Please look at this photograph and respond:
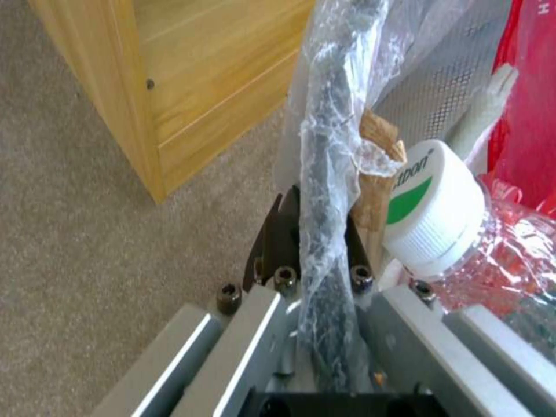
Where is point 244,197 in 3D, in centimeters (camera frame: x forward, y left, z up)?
(50.0, 5.9, 1.7)

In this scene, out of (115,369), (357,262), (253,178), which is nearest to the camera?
(357,262)

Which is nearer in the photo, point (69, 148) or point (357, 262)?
point (357, 262)

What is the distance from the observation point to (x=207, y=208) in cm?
48.1

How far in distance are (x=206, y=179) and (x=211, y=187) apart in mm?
14

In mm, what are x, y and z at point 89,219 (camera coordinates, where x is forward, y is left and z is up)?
(444, 299, -11)

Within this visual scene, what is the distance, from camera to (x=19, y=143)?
1.432 ft

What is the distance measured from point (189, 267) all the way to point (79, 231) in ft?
0.572

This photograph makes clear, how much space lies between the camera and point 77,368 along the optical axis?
36.6 centimetres

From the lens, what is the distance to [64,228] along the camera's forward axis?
0.428 metres

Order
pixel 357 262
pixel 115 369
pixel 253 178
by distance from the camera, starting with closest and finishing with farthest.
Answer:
pixel 357 262, pixel 115 369, pixel 253 178

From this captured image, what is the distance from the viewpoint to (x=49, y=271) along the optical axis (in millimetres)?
400

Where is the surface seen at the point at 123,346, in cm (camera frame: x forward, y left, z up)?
(38.7, 21.4, -14.1)

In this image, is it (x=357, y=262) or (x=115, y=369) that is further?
(x=115, y=369)

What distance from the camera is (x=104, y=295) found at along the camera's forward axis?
0.408 meters

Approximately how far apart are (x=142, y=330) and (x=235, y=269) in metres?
0.146

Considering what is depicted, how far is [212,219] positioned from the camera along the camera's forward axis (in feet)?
1.568

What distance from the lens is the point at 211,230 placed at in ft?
1.542

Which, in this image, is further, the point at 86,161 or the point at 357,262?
the point at 86,161

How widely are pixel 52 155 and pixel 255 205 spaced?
33.2 centimetres

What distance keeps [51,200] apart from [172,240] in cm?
19.0

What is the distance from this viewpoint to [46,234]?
41.5 centimetres

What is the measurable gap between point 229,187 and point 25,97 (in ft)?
1.156
